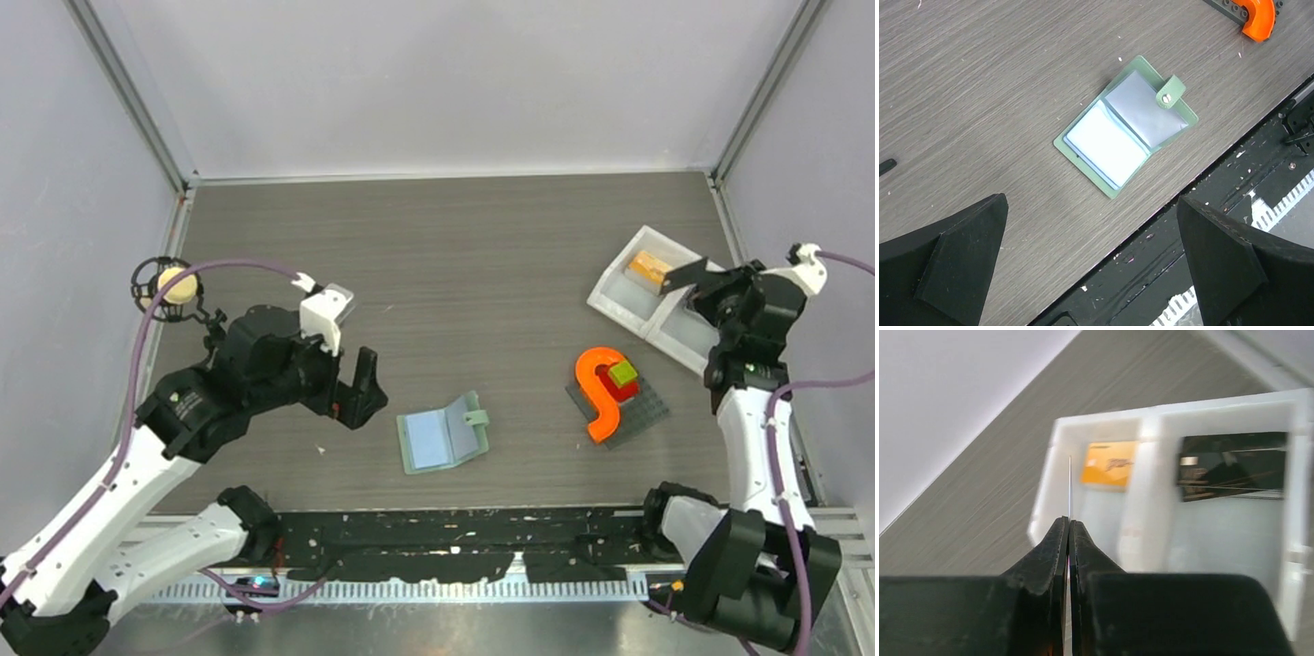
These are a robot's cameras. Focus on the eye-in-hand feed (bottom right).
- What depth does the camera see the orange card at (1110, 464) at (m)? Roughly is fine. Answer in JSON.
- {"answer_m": 0.35}
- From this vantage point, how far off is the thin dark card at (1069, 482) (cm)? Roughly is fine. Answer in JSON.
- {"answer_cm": 35}
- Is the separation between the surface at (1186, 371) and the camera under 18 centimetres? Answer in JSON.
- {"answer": false}
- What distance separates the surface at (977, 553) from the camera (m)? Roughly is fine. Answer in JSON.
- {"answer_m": 0.47}
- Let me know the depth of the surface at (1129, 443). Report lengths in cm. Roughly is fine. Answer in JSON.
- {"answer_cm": 34}
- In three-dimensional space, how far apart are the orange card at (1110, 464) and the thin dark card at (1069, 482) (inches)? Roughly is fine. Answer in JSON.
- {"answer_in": 2}
